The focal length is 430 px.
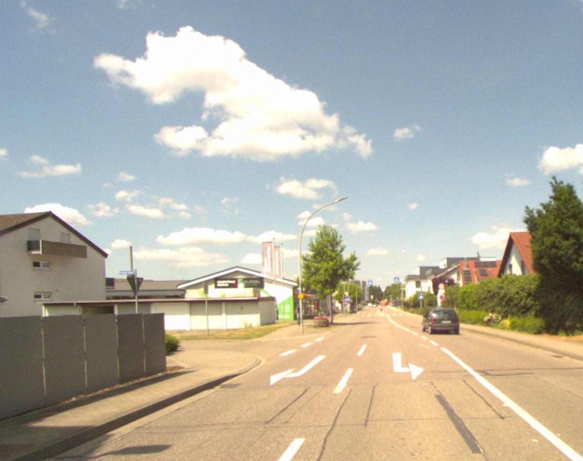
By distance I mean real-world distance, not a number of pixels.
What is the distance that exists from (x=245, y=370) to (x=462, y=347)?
8.08 metres

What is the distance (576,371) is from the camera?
851cm

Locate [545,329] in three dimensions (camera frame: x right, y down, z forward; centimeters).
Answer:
(1131, 418, 1665)

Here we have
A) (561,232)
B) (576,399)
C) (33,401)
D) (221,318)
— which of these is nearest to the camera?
(576,399)

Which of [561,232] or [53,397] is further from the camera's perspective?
[561,232]

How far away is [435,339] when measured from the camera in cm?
1860

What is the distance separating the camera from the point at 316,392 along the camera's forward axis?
331 inches

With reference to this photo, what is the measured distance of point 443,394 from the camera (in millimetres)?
7285

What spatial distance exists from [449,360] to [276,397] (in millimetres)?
5796

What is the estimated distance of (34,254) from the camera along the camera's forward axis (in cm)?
4288

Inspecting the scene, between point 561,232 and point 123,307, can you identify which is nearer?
point 561,232

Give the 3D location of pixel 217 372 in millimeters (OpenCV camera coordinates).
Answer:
(-1898, 3838, 11765)

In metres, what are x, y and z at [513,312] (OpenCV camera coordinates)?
(12.84, 4.48, 22.17)

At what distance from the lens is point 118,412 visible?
7439mm

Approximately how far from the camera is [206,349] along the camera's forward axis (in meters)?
19.4

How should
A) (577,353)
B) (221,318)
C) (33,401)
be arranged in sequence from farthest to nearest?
(221,318) → (577,353) → (33,401)

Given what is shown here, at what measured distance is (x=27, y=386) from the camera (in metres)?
7.16

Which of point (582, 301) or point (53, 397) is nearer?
point (53, 397)

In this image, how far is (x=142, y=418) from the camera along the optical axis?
7008 mm

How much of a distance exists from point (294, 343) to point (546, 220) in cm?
1273

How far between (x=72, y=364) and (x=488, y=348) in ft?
40.5

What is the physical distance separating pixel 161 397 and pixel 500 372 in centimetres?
746

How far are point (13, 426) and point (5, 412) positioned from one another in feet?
1.12
